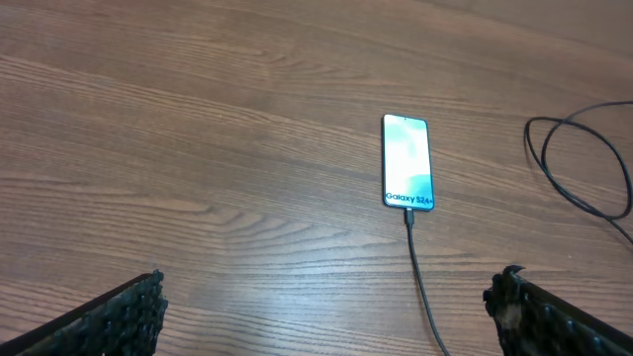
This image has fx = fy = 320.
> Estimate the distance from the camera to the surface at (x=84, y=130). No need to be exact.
425 mm.
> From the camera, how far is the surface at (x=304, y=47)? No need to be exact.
560 mm.
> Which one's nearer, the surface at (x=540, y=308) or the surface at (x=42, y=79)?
The surface at (x=540, y=308).
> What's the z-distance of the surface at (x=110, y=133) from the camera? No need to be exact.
430 mm.
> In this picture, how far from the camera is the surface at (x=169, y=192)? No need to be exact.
411 mm.
